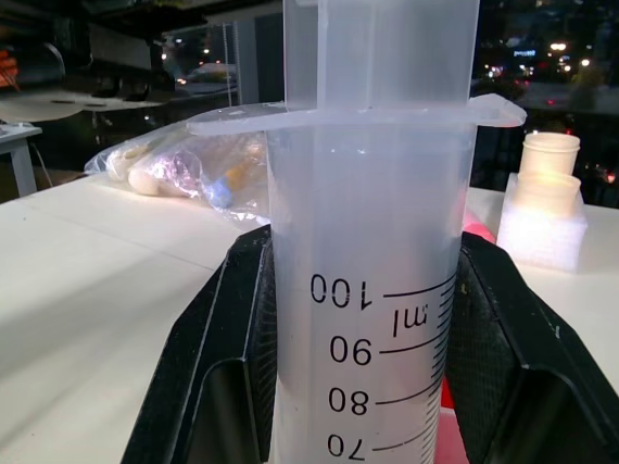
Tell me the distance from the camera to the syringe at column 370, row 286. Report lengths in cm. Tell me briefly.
It's roughly 6.8 cm from the lens.
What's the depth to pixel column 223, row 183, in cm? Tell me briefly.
Estimated at 59.4 cm.
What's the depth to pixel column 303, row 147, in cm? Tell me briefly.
6.6 cm from the camera.
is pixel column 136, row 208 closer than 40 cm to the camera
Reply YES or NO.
NO
